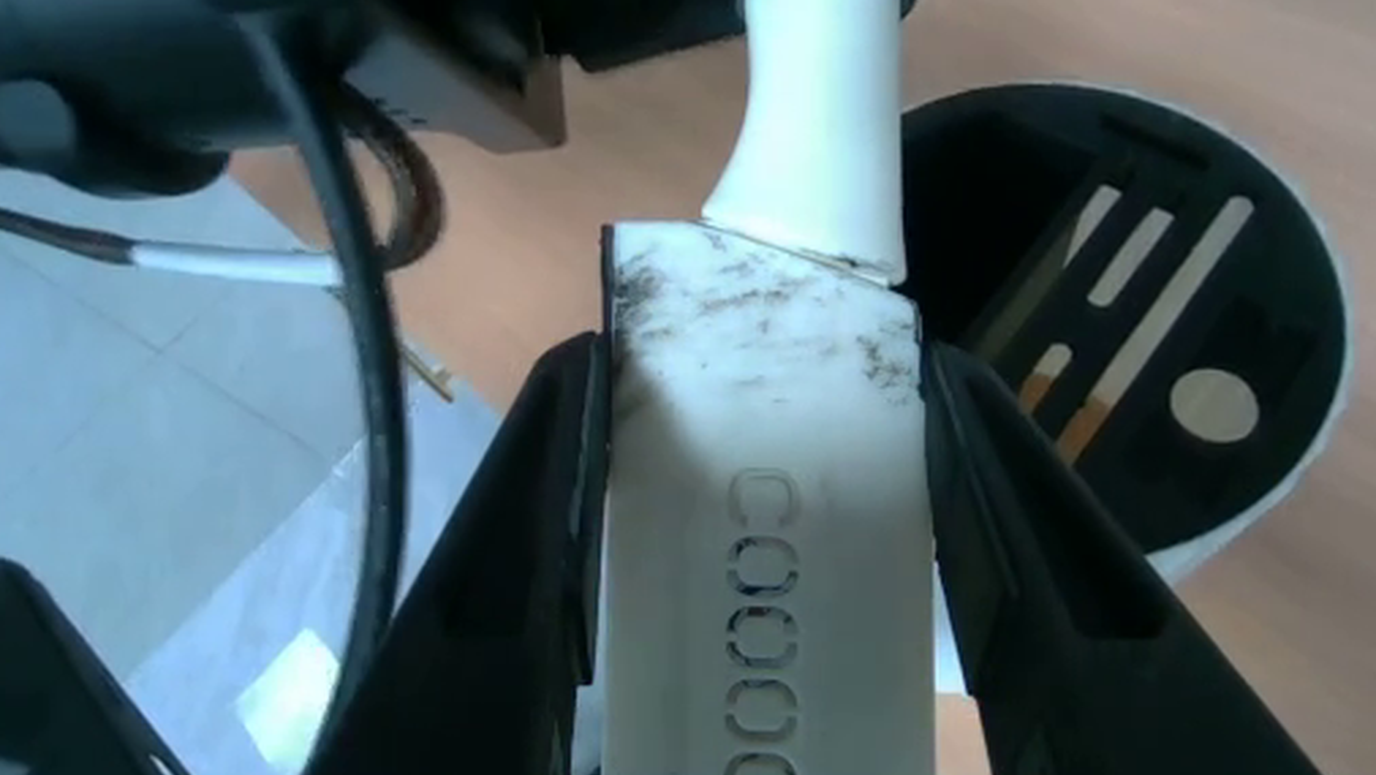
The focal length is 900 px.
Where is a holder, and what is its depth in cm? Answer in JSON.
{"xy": [1002, 161], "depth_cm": 25.6}
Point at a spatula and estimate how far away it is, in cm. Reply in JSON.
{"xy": [814, 91], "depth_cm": 13.1}
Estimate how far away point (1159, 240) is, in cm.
23.6
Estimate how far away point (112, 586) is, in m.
1.294
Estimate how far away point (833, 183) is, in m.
0.129
